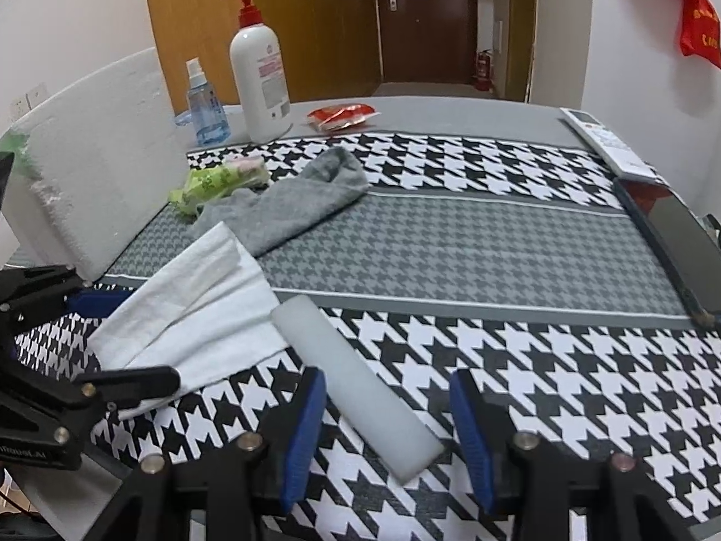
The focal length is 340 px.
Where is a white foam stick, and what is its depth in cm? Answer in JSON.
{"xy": [378, 415], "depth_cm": 13.1}
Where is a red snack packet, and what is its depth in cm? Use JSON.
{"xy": [328, 119], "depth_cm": 33.9}
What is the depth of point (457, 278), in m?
0.193
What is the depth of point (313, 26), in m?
1.507
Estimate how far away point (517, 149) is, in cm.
31.1
